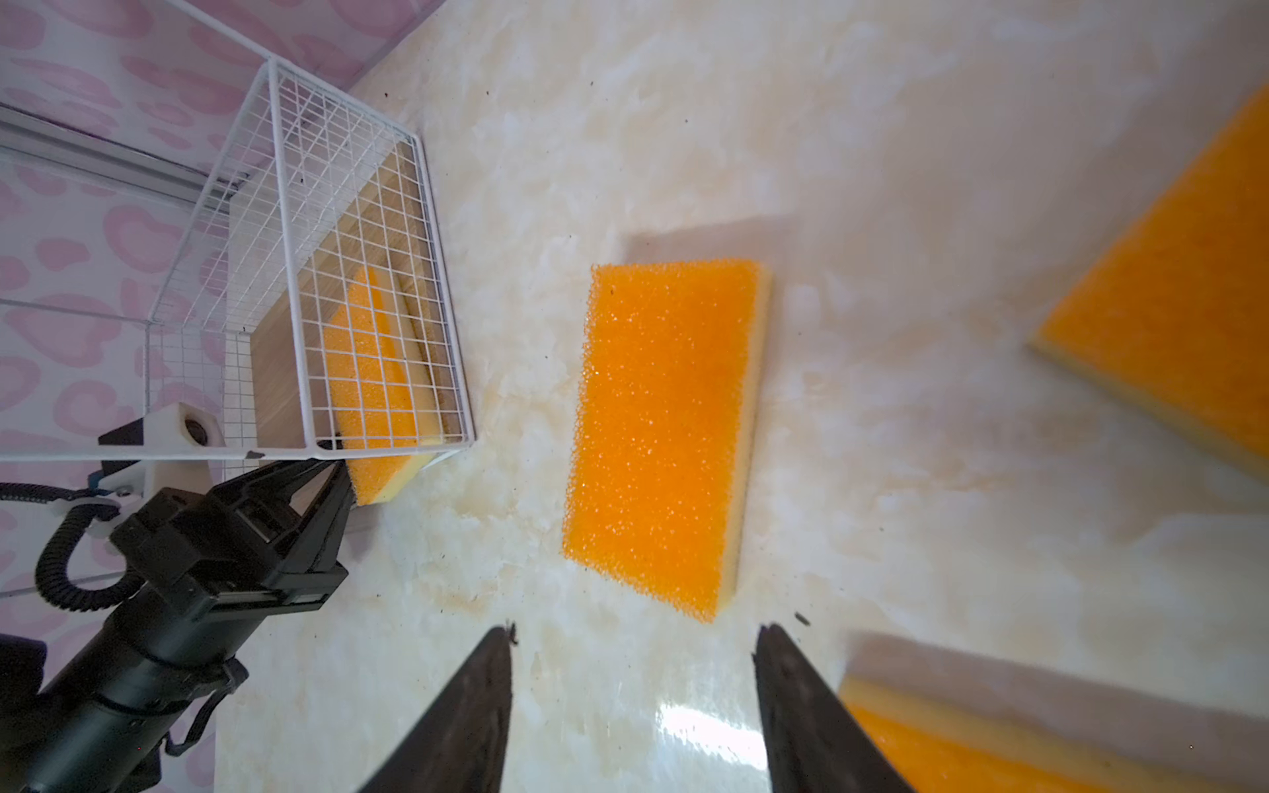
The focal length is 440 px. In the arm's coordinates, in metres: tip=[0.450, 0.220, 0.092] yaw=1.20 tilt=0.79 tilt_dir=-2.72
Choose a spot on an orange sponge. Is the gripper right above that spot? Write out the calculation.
Orange sponge: at (377, 370)
Spot straight below the gripper: (758, 558)
Gap right in the image: about -0.202 m
Gap up in the image: about 0.074 m
Image right, in the arm's axes = (cos(yaw), sin(yaw)) = (cos(1.20), sin(1.20)) = (0.362, 0.932)
Image up, in the arm's axes = (-sin(yaw), cos(yaw)) = (-0.932, 0.362)
Move = gap right * image right + gap up * image up = -0.202 * (0.362, 0.932) + 0.074 * (-0.932, 0.362) = (-0.142, -0.161) m
New position = tip + move = (0.450, 0.220) + (-0.142, -0.161) = (0.308, 0.059) m
Length of the move = sqrt((-0.142)^2 + (-0.161)^2) = 0.215 m
Lined up (within 0.02 m)? 0.215 >= 0.02, so no
